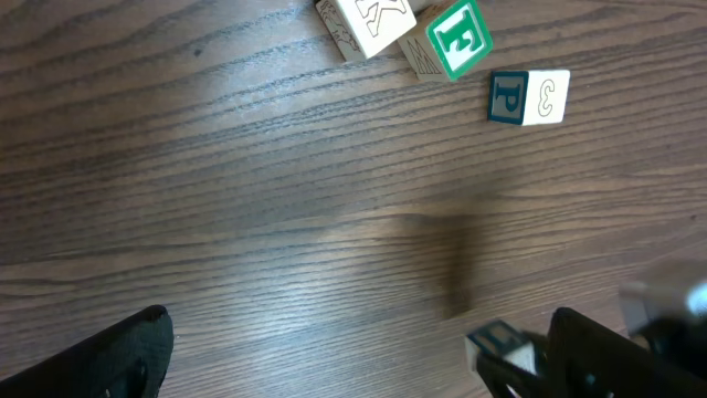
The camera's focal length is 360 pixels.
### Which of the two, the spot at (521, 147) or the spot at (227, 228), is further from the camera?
The spot at (521, 147)

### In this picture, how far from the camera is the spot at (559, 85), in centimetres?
20.0 cm

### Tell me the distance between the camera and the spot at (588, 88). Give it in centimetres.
24.9 cm

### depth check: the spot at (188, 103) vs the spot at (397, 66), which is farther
The spot at (397, 66)

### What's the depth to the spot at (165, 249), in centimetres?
18.0 cm

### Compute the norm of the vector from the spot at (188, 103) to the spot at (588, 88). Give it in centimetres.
25.7 cm

